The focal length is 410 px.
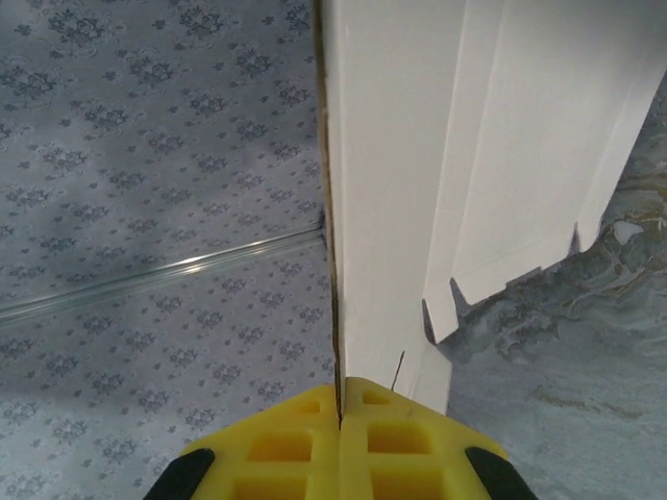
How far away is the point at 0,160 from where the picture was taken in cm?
51.0

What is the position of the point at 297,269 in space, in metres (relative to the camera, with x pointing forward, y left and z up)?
(0.905, 0.083, -0.042)

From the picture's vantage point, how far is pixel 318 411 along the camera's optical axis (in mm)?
78

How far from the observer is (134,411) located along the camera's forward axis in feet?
2.267

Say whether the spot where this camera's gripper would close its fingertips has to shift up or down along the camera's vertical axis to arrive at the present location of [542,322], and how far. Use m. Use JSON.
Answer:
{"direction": "down", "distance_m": 0.040}

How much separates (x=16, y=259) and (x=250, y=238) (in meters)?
0.409

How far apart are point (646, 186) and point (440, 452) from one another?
0.331 meters

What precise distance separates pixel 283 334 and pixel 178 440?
259 millimetres

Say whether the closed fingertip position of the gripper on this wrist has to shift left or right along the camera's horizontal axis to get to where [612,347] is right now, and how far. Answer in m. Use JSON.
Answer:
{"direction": "right", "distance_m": 0.245}

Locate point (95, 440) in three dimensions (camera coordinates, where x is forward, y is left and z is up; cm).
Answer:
(65.9, 39.2, -31.1)

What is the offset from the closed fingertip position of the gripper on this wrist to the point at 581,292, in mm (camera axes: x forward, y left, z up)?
(279, -226, -3)

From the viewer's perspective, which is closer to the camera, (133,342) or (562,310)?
(562,310)

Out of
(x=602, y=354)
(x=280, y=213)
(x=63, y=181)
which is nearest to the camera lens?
(x=602, y=354)

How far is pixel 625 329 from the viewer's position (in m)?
0.343

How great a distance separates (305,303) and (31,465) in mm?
522

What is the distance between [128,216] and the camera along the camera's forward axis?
681mm

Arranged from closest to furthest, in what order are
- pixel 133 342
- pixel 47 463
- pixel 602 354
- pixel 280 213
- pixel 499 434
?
pixel 602 354
pixel 499 434
pixel 47 463
pixel 133 342
pixel 280 213

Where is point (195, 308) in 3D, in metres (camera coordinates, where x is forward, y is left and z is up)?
(0.811, 0.279, -0.117)

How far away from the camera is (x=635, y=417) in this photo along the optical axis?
0.355 m

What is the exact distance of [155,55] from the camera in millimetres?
485

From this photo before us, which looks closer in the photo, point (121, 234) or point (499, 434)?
point (499, 434)

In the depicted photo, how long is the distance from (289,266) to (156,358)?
32.3 cm

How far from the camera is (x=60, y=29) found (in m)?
0.423

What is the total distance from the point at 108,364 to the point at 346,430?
0.793 meters

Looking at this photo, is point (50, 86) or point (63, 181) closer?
point (50, 86)

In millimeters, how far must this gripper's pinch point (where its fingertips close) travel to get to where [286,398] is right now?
704

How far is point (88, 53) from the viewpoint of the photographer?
0.452 meters
